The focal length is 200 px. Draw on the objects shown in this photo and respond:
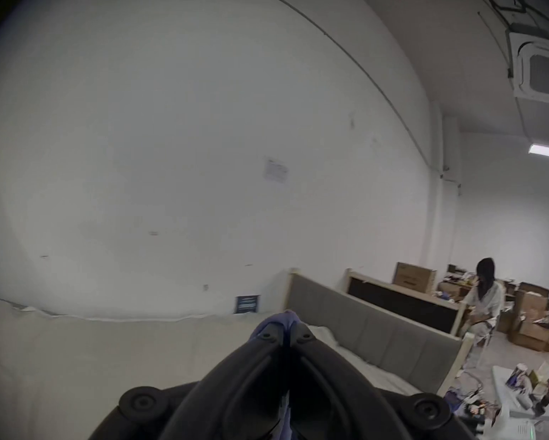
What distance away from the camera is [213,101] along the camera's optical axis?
3.386 ft

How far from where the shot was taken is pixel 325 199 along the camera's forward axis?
1640 millimetres

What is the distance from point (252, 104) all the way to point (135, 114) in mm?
706

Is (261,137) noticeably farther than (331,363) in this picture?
Yes

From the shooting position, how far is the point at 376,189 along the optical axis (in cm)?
215.8

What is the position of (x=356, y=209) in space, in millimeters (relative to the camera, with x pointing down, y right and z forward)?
(-114, 830, 1937)

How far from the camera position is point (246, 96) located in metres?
1.144

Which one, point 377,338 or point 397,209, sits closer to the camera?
point 377,338

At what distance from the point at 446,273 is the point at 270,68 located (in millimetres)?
5765

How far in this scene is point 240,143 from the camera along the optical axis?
116.6cm

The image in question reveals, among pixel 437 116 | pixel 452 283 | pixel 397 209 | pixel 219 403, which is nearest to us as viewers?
pixel 219 403

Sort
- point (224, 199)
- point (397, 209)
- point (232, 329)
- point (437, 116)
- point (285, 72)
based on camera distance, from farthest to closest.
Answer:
point (437, 116) → point (397, 209) → point (285, 72) → point (224, 199) → point (232, 329)

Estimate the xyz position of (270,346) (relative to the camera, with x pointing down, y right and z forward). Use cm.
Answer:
(5.8, -0.3, 8.0)

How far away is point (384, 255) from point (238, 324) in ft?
7.408

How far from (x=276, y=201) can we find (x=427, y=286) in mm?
2816

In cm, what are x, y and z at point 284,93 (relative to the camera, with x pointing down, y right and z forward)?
(-92.9, 5.6, 130.1)

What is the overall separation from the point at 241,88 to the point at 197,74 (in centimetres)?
29.8

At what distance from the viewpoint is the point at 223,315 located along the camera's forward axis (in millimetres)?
1155

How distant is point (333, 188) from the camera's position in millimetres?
1687

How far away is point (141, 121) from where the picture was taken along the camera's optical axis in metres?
0.826

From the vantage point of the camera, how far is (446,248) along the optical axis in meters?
3.874

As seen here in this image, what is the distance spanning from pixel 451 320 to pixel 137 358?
2008mm

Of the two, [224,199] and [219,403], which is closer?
[219,403]
